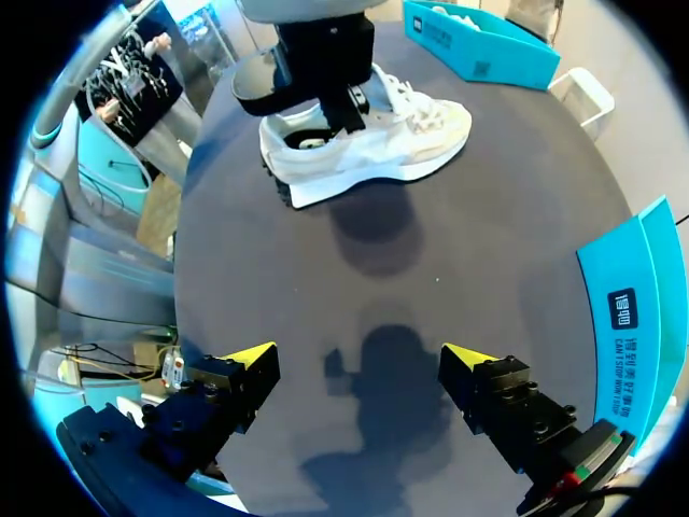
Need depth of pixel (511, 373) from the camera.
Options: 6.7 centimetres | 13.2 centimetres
6.7 centimetres
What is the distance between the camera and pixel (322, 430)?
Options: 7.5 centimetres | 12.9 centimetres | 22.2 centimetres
22.2 centimetres
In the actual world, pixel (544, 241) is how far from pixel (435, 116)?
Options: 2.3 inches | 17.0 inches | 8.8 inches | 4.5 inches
8.8 inches
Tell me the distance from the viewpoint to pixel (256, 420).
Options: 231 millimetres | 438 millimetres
231 millimetres
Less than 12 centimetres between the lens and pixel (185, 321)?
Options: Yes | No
No
